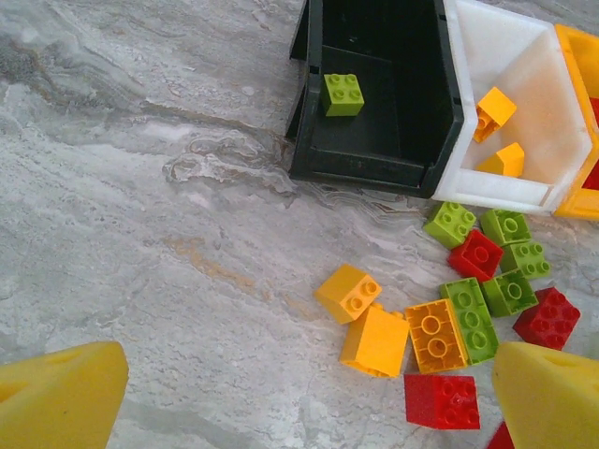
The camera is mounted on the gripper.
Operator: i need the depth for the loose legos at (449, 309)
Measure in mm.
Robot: Approximately 262 mm.
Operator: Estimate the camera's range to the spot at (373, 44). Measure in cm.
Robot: Approximately 36.5 cm.
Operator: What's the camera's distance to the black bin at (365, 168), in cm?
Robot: Approximately 28.2 cm.
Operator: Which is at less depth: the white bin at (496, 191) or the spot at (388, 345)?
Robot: The spot at (388, 345).
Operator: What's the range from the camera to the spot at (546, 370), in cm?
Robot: Approximately 7.3 cm.
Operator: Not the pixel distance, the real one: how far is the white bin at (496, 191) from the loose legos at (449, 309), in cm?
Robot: Approximately 11.6 cm.
